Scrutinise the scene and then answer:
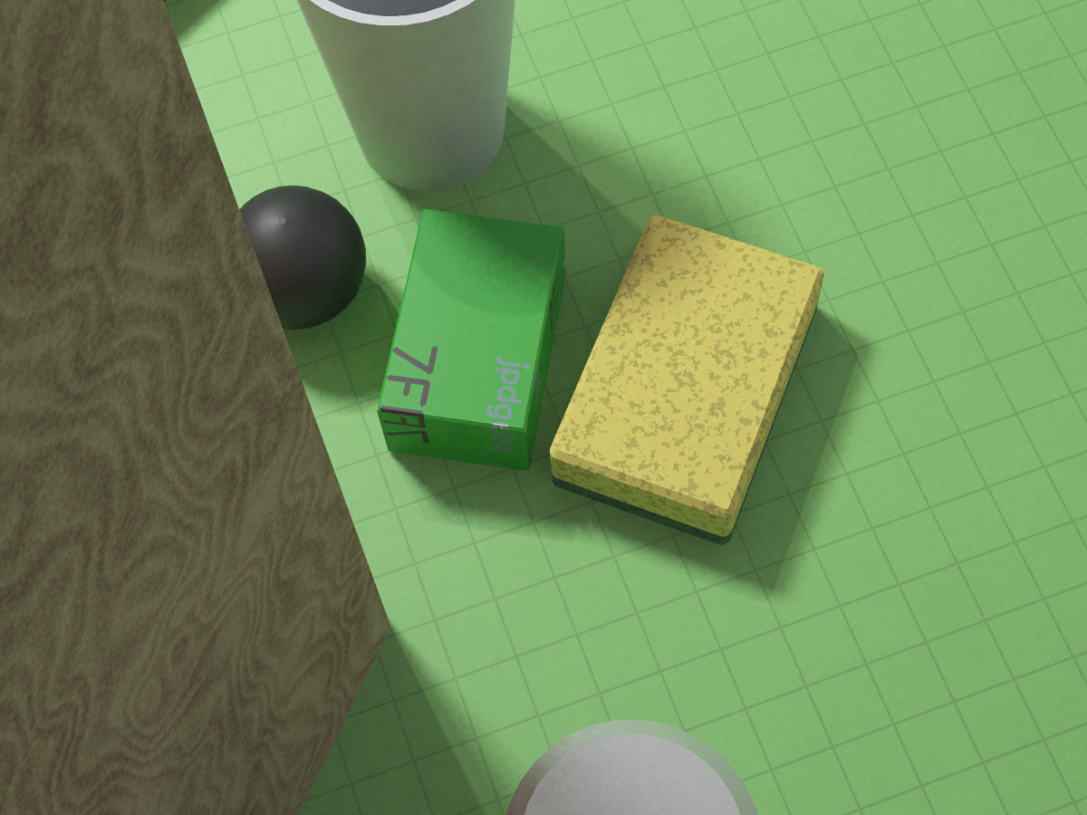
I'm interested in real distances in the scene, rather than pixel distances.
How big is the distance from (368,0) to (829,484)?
206 millimetres

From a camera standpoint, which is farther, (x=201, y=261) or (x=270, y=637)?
(x=270, y=637)

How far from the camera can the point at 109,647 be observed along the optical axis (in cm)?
32.3

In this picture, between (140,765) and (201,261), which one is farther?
(140,765)

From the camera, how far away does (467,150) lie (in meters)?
0.561

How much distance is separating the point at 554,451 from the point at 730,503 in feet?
0.171

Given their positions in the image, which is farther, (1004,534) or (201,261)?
(1004,534)

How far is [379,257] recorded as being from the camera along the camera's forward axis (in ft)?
1.869

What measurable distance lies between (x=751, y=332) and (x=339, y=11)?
150 mm

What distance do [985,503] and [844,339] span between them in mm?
66

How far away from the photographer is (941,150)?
22.80 inches

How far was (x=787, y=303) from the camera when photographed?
0.530m

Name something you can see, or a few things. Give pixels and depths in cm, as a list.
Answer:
- sponge (687, 378): 52.1 cm

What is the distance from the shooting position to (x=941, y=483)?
1.744ft

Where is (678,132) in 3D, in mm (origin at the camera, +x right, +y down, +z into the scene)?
(44, -90, 585)

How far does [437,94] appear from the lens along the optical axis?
0.521 m

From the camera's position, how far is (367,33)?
1.601 feet

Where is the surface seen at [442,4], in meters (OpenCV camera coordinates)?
(-0.032, -0.127, 0.567)
